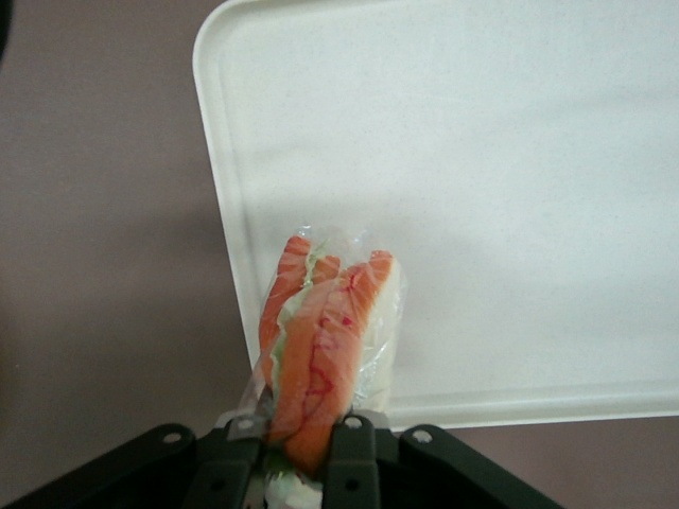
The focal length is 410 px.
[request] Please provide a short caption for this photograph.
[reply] Gripper holding a wrapped sandwich by a tray
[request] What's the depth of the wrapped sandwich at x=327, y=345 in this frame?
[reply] Maybe 136mm.
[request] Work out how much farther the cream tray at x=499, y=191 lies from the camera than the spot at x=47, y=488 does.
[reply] The gap is 148mm.
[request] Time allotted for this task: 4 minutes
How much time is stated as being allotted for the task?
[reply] 4 minutes
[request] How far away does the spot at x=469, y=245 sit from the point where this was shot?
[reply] Its depth is about 248mm.
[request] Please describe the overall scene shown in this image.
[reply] A black gripper at the bottom of the view holds what appears to be a sandwich in clear plastic wrapping, with orange and white filling visible. Behind it, an empty off-white tray with rounded corners rests on a plain grey-brown surface.
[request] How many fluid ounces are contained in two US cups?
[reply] 16 fluid ounces
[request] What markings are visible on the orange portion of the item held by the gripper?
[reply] Pale streaks and red lines
